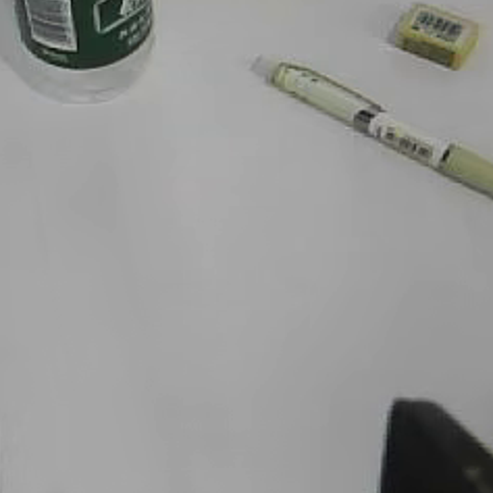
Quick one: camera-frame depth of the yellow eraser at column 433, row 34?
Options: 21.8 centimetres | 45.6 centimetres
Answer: 45.6 centimetres
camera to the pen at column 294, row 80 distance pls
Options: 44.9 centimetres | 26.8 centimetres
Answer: 44.9 centimetres
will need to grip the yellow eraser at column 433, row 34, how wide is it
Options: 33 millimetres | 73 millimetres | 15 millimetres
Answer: 33 millimetres
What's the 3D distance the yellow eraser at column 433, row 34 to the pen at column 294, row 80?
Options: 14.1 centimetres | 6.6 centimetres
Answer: 6.6 centimetres
